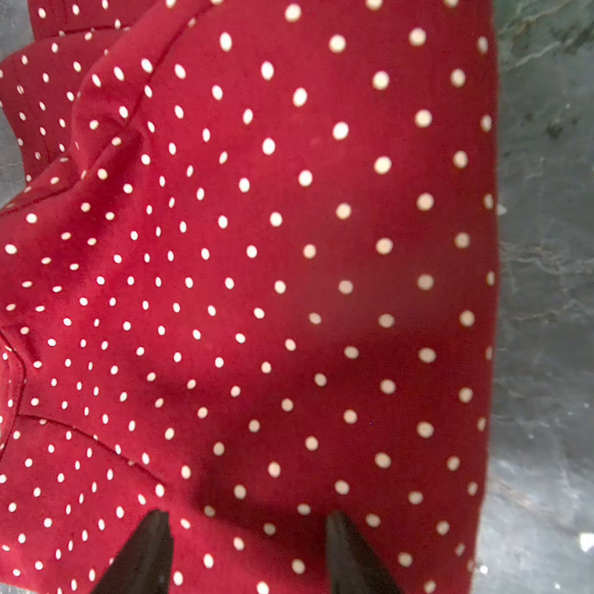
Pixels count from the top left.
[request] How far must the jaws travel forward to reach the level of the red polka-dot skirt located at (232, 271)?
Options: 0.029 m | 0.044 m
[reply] 0.044 m
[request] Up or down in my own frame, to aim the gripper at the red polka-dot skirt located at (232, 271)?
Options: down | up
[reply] up
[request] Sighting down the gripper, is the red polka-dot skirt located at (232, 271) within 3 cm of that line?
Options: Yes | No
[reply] No
